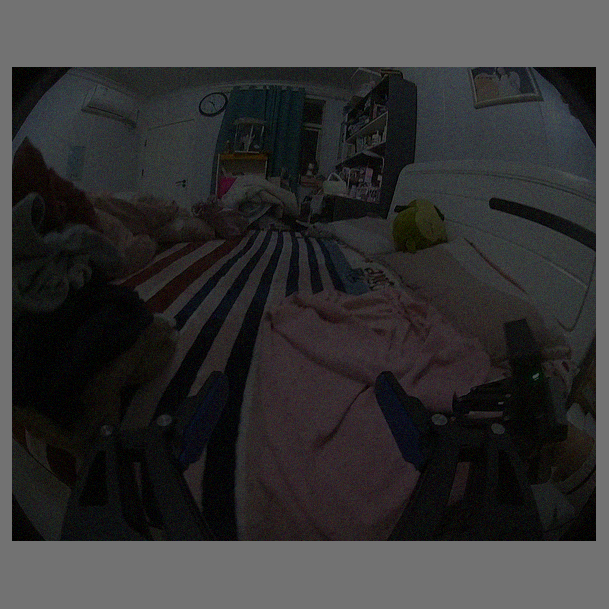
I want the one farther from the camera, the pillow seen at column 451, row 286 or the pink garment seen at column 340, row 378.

pillow

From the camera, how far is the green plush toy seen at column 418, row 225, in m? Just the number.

0.765

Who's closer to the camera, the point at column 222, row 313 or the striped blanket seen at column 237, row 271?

point at column 222, row 313

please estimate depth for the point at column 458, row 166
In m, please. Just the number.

0.781

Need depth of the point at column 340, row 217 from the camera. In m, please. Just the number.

1.517

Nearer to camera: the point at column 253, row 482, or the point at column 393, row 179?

point at column 253, row 482

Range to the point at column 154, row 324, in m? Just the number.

0.250

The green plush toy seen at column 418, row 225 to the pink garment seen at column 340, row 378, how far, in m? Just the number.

0.744

